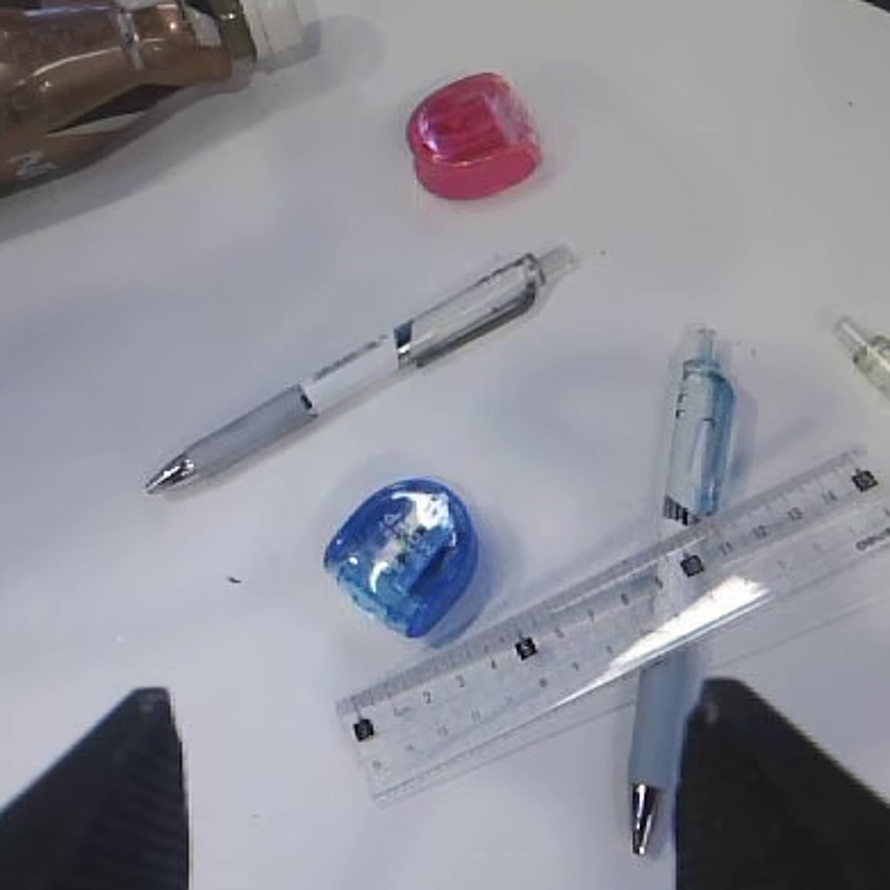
(1) width of the pink sharpener at [476, 137]? (Unit: cm) Number only.
Solution: 4.0
(2) Does a 1.9 centimetres opening suffice to grasp the blue sharpener at [404, 556] across its width?
Solution: Nope
(3) Work out how far the blue pen at [697, 451] is from the camera's viewpoint. (Unit: cm) Number only.
Solution: 31.5
(4) Give me the depth of the silver pen at [360, 369]. (Unit: cm) Number only.
Solution: 34.2
